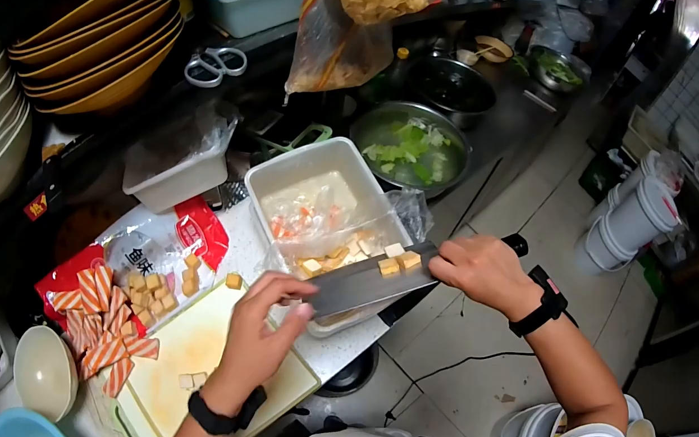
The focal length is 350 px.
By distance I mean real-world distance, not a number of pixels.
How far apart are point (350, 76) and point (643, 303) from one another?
2.173 metres

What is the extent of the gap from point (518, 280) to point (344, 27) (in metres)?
0.476

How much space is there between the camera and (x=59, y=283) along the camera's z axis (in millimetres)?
481

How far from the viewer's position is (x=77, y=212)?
1.781 ft

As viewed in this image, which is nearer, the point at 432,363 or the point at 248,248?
the point at 248,248

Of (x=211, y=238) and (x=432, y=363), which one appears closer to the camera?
(x=211, y=238)

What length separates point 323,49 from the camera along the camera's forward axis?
526 mm

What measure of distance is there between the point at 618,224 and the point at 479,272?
5.390 ft

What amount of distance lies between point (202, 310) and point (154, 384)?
17.6cm

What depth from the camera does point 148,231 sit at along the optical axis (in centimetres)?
59.4

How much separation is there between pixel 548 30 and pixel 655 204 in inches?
36.85

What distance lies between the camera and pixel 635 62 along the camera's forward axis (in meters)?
1.939

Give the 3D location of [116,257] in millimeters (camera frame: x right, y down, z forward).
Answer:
(-451, 66, 557)

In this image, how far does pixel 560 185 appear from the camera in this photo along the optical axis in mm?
1910

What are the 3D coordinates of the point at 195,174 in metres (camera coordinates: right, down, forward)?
(-0.272, -0.083, 0.567)

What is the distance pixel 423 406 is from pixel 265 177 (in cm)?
114.4

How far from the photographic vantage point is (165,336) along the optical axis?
0.550 meters

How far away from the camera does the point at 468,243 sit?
1.267 feet

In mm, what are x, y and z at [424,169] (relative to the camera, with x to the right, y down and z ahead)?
(190, -126, 858)

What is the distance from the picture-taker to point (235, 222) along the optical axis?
2.311 feet
